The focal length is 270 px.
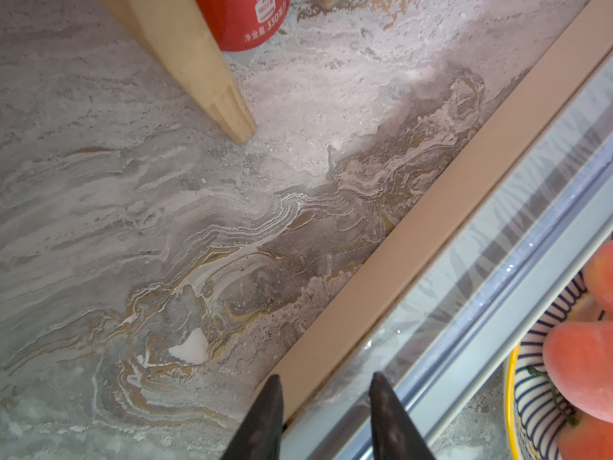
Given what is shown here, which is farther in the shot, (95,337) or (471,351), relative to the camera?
(95,337)

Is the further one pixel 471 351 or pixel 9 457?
pixel 9 457

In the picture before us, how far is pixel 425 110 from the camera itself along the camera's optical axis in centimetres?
15.6

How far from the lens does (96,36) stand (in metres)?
0.151

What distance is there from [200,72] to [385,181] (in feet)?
0.363

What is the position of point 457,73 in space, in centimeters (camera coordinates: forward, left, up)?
(15.5, -8.9, 8.6)

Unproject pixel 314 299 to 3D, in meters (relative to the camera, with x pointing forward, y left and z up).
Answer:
(0.162, -0.005, -0.038)

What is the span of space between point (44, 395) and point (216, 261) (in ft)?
0.378

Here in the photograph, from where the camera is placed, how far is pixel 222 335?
0.531 ft

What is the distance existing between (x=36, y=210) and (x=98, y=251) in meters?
0.036

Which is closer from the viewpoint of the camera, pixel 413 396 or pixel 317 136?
pixel 413 396

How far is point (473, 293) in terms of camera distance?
0.099m

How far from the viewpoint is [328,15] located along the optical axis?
152 millimetres

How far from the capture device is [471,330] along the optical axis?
101mm

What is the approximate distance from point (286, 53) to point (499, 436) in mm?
258

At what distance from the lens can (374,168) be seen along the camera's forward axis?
0.158 meters

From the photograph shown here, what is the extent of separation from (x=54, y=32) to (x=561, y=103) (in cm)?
23.9

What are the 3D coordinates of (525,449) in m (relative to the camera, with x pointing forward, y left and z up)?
(0.143, -0.122, -0.115)

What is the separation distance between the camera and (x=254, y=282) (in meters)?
0.160

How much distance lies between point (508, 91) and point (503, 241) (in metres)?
0.112

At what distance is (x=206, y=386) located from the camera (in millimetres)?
163
